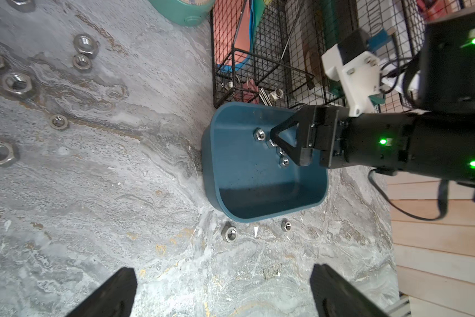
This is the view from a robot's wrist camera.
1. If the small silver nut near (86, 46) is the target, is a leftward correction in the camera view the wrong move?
No.
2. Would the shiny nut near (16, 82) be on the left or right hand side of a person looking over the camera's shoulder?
Left.
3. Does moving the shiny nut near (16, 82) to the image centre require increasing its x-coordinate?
Yes.
